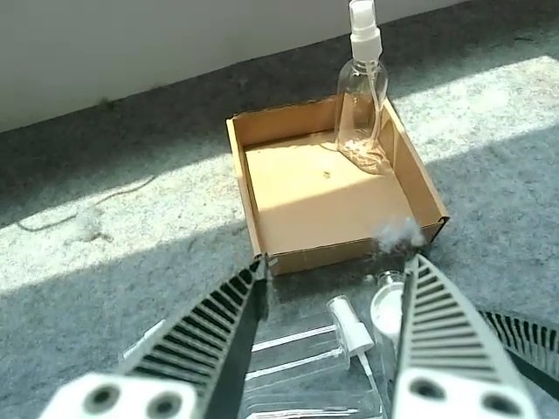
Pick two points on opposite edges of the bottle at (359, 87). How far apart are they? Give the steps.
Physical size ≈ 3.9 cm
Edge pixels: (338, 88), (386, 86)
Size in the image = √((386 − 338)² + (88 − 86)²) = 48 px
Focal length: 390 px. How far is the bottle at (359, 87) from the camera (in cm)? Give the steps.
Distance = focal length × physical size ÷ size in the image = 390 × 3.9 ÷ 48 = 31.7 cm
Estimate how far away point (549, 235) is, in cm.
30.8
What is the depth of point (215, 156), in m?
0.366
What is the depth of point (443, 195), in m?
0.331
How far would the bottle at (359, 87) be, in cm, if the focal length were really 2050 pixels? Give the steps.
Distance = focal length × physical size ÷ size in the image = 2050 × 3.9 ÷ 48 = 166.6 cm
